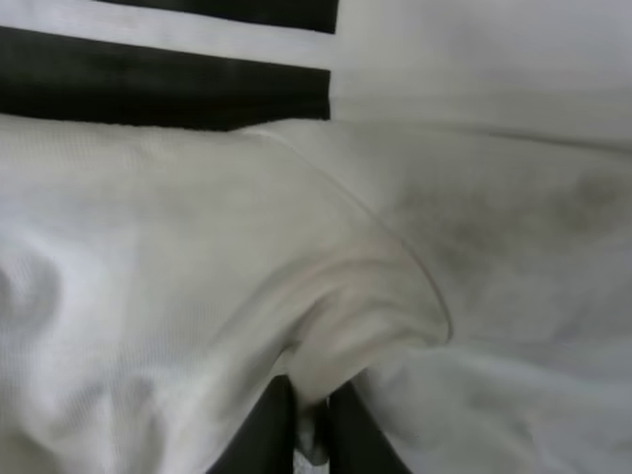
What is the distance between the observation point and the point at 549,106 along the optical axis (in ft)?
0.347

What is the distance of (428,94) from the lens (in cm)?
10.2

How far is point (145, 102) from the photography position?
0.098 m

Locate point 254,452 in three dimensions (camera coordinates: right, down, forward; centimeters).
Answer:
(-0.9, 3.1, 6.2)

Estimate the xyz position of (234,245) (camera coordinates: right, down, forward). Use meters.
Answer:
(-0.019, 0.002, 0.102)

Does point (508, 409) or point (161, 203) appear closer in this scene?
point (161, 203)

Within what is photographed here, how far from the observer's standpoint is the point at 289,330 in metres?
0.107

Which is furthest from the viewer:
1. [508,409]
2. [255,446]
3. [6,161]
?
[508,409]

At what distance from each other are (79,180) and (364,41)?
0.069m

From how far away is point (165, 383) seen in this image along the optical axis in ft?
0.352

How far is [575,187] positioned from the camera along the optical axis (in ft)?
0.356

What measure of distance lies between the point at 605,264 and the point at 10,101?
14.7cm

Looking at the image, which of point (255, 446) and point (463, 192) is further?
point (463, 192)

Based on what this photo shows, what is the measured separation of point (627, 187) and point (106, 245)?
0.413ft

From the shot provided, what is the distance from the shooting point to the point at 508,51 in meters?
0.101

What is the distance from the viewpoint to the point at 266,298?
4.13 inches

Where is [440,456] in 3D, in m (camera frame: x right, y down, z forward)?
(0.034, 0.061, 0.121)

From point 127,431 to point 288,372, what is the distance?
0.043 m

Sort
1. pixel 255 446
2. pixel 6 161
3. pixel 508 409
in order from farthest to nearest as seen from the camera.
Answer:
pixel 508 409 → pixel 6 161 → pixel 255 446

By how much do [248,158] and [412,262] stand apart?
0.151 ft

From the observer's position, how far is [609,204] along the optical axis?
0.110 meters

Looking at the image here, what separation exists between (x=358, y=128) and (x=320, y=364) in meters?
0.057
